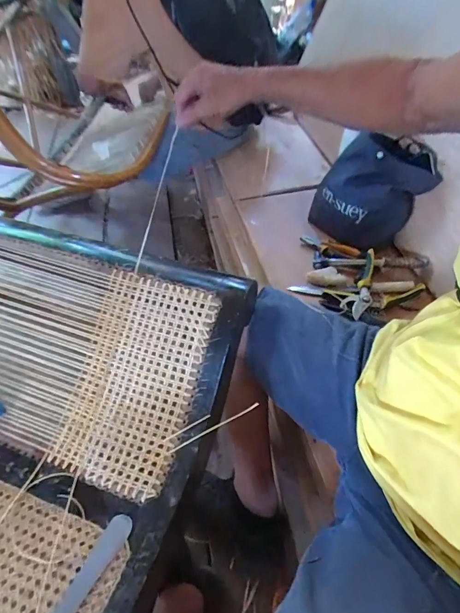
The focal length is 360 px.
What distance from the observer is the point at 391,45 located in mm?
1447

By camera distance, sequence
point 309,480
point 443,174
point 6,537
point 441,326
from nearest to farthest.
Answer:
point 441,326, point 6,537, point 309,480, point 443,174

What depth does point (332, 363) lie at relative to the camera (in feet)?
1.80

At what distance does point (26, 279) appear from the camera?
0.61 metres

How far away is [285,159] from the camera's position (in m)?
1.14

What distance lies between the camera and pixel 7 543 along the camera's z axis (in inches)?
18.03

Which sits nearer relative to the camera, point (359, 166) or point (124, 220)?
point (359, 166)

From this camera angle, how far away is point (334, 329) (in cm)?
57.3

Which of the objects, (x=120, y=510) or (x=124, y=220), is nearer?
(x=120, y=510)

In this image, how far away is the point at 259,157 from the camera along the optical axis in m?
1.25

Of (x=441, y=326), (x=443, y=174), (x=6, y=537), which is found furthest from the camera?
(x=443, y=174)

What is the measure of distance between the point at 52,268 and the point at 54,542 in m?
0.39

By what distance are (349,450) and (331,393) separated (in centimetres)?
8.4

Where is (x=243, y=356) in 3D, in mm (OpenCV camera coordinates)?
(24, 90, 651)

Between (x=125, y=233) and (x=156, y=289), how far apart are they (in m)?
1.10

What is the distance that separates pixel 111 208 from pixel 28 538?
4.233 feet

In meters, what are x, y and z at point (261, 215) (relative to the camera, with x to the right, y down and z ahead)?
(0.083, -0.244, 0.968)

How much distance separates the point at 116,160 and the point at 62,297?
0.66 metres

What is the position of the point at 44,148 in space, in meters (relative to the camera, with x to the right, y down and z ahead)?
(-1.085, -0.921, 2.122)

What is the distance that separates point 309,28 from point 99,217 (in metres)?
1.15

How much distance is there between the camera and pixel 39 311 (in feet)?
1.95

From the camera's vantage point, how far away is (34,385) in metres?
0.57
